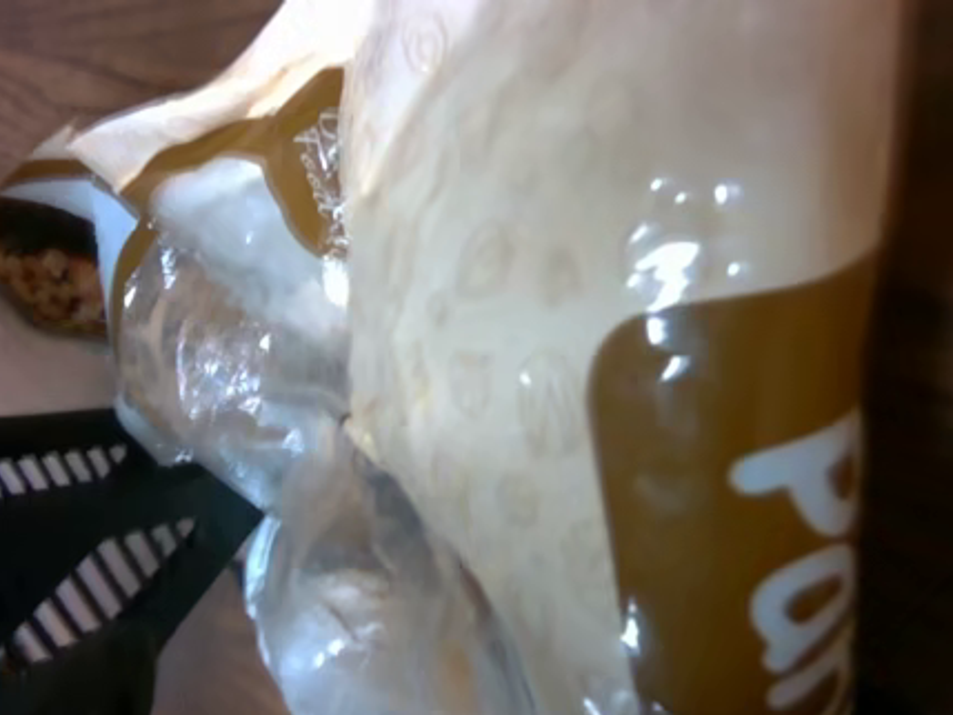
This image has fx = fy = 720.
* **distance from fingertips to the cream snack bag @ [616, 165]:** 6.6cm.
